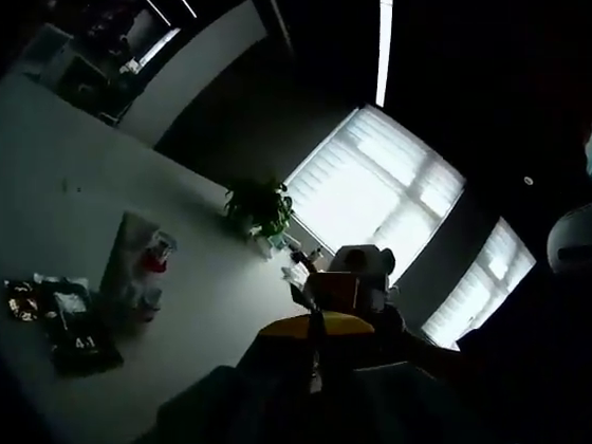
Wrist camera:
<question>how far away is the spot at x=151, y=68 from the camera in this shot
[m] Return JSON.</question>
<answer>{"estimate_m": 1.88}</answer>
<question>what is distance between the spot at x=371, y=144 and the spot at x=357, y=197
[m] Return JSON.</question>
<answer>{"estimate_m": 0.72}</answer>
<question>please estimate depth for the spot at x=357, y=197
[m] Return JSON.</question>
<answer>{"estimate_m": 2.51}</answer>
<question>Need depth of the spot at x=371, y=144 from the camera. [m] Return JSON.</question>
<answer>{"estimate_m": 2.55}</answer>
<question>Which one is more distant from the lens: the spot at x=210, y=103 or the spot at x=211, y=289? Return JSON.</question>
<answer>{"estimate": "spot at x=210, y=103"}</answer>
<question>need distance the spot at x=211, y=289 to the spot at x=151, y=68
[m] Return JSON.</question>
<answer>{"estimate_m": 2.98}</answer>
